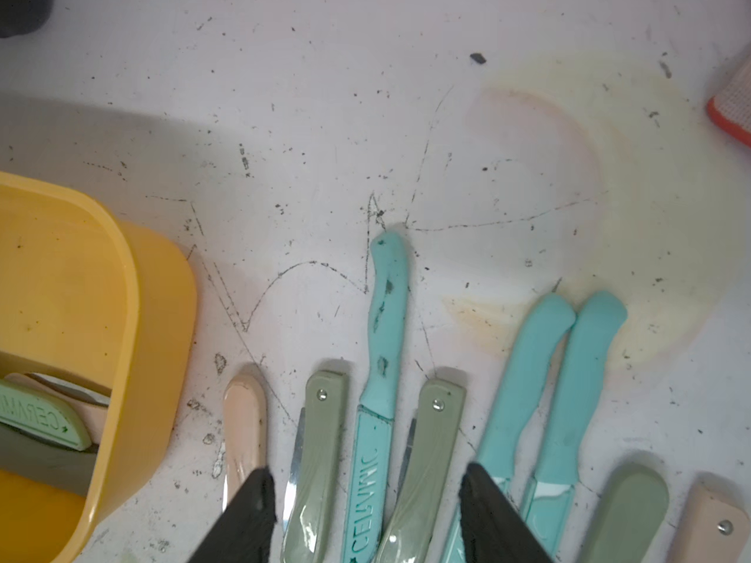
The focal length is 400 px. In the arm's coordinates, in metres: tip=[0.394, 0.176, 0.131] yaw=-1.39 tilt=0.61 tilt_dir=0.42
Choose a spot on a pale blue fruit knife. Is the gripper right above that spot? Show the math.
Pale blue fruit knife: pixel (388, 248)
Spot straight below the gripper: (399, 403)
Gap right in the image ≈ -0.004 m
Gap up in the image ≈ 0.072 m
Image right, in the arm's axes = (cos(yaw), sin(yaw)) = (cos(-1.39), sin(-1.39)) = (0.180, -0.984)
Image up, in the arm's axes = (-sin(yaw), cos(yaw)) = (0.984, 0.180)
Move = gap right · image right + gap up · image up = -0.004 · (0.180, -0.984) + 0.072 · (0.984, 0.180) = (0.070, 0.017) m
Goal = tip + move = (0.394, 0.176) + (0.070, 0.017) = (0.464, 0.193) m
Length of the move = √(0.070² + 0.017²) = 0.072 m
Lined up (within 0.02 m)? 0.072 ≥ 0.02, so no
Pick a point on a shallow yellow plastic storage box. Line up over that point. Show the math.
Shallow yellow plastic storage box: pixel (62, 295)
Spot straight below the gripper: (399, 403)
Gap right in the image ≈ -0.205 m
Gap up in the image ≈ 0.051 m
Image right, in the arm's axes = (cos(yaw), sin(yaw)) = (cos(-1.39), sin(-1.39)) = (0.180, -0.984)
Image up, in the arm's axes = (-sin(yaw), cos(yaw)) = (0.984, 0.180)
Move = gap right · image right + gap up · image up = -0.205 · (0.180, -0.984) + 0.051 · (0.984, 0.180) = (0.013, 0.211) m
Goal = tip + move = (0.394, 0.176) + (0.013, 0.211) = (0.407, 0.387) m
Length of the move = √(0.013² + 0.211²) = 0.211 m
Lined up to begin with (within 0.02 m)? 0.211 ≥ 0.02, so no
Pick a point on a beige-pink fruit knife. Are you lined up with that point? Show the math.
Beige-pink fruit knife: pixel (711, 538)
Spot straight below the gripper: (399, 403)
Gap right in the image ≈ 0.134 m
Gap up in the image ≈ -0.047 m
Image right, in the arm's axes = (cos(yaw), sin(yaw)) = (cos(-1.39), sin(-1.39)) = (0.180, -0.984)
Image up, in the arm's axes = (-sin(yaw), cos(yaw)) = (0.984, 0.180)
Move = gap right · image right + gap up · image up = 0.134 · (0.180, -0.984) + (-0.047) · (0.984, 0.180) = (-0.022, -0.140) m
Goal = tip + move = (0.394, 0.176) + (-0.022, -0.140) = (0.372, 0.036) m
Length of the move = √((-0.022)² + (-0.140)²) = 0.142 m
Lined up (within 0.02 m)? 0.142 ≥ 0.02, so no
